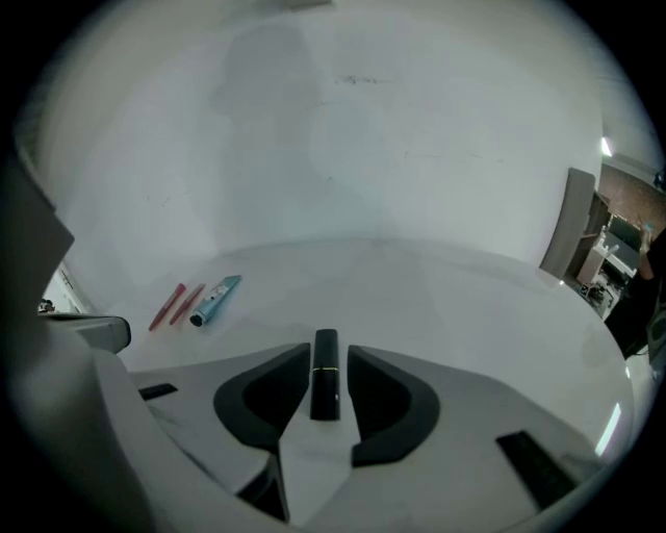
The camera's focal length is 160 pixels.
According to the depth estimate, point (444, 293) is 7.1 inches from the camera.
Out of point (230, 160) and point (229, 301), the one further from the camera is point (230, 160).
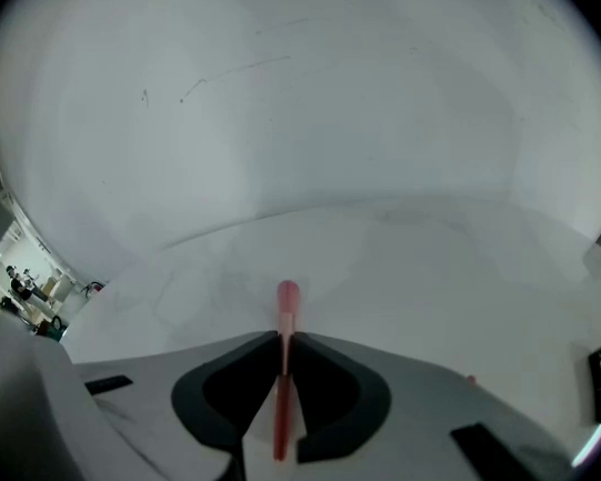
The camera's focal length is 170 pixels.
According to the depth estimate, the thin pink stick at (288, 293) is 4.9 inches from the camera.
